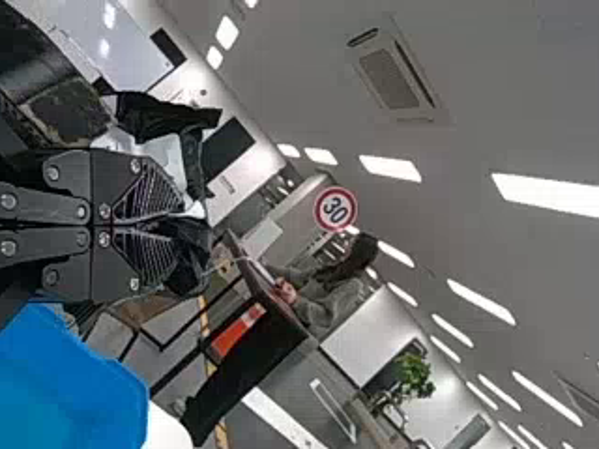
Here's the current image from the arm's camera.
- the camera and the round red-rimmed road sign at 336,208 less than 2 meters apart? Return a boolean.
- false
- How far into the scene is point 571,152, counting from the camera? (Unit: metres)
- 2.28 meters
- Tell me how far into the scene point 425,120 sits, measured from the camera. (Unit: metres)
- 3.29 meters
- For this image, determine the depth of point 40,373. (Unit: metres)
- 0.56 meters
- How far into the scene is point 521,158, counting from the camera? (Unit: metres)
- 2.67 meters
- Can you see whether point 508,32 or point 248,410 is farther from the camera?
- point 248,410
